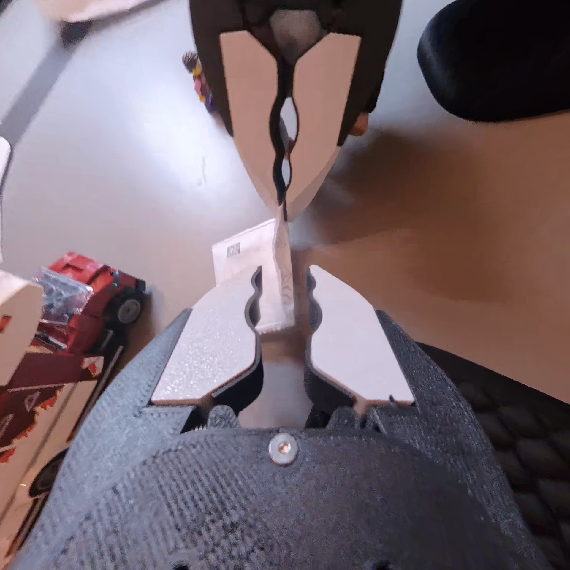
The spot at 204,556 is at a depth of 37 millimeters.
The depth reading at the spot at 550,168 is 167 millimeters.
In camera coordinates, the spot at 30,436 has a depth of 132 millimeters.
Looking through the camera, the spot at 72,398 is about 149 millimeters away.
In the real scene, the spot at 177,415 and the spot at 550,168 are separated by 264 millimeters, point to point.
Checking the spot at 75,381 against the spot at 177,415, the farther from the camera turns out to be the spot at 75,381.
